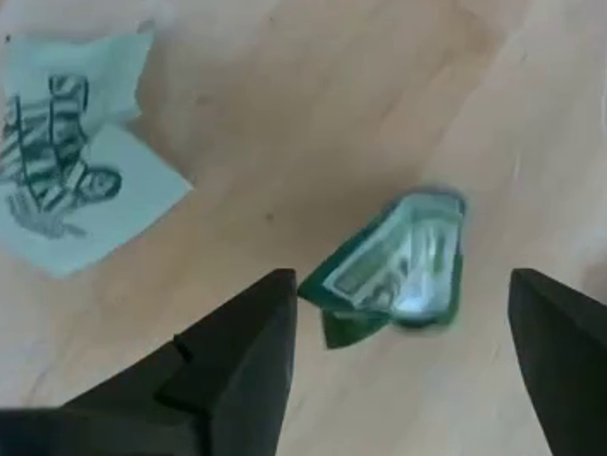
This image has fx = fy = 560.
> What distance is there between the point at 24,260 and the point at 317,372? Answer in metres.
Just about 0.068 m.
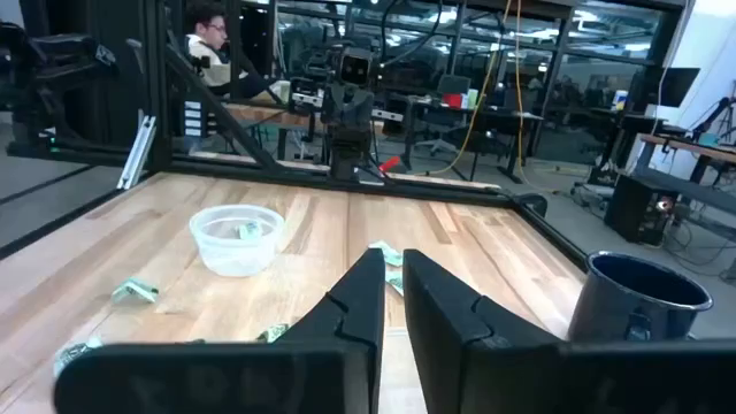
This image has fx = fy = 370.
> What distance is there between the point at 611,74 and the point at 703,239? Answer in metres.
Just about 2.011 m.
